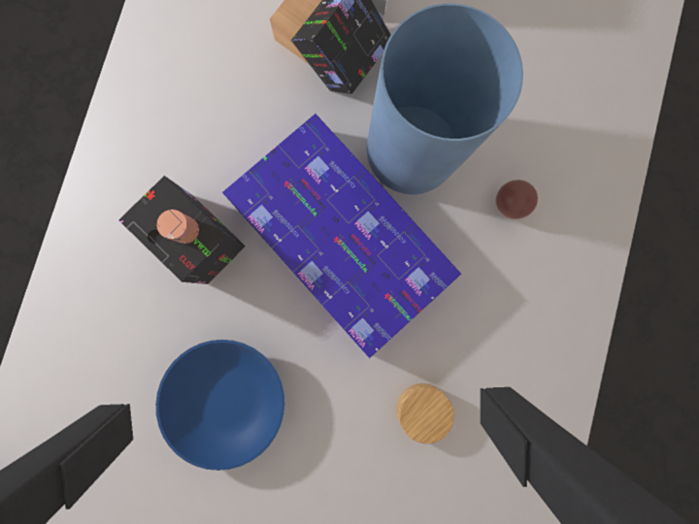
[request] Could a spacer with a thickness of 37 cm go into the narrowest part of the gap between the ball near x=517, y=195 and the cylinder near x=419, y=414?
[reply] No.
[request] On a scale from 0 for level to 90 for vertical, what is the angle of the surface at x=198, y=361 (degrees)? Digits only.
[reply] 43
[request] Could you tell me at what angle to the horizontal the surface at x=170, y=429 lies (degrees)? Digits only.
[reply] 58
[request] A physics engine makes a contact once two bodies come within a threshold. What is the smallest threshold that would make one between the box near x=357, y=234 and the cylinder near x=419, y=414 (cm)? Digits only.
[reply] 6
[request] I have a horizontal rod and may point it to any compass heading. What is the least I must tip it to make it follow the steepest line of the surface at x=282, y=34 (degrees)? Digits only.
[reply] 89
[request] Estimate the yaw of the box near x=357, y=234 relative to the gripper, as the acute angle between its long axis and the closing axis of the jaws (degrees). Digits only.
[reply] 50
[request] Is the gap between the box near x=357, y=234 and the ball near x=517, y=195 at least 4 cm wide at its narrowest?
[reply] Yes.
